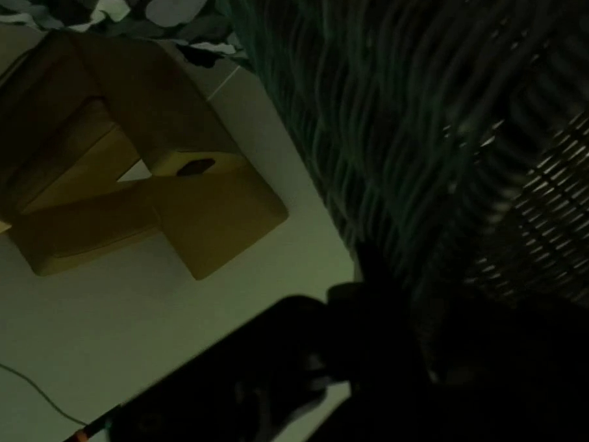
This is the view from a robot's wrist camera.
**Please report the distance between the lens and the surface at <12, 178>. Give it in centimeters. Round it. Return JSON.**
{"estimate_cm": 185}

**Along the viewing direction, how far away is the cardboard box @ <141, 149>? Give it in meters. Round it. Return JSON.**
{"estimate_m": 1.59}

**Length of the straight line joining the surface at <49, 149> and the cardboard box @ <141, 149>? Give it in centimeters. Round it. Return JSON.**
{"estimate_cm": 42}

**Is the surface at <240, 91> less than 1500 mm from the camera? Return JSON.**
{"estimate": false}

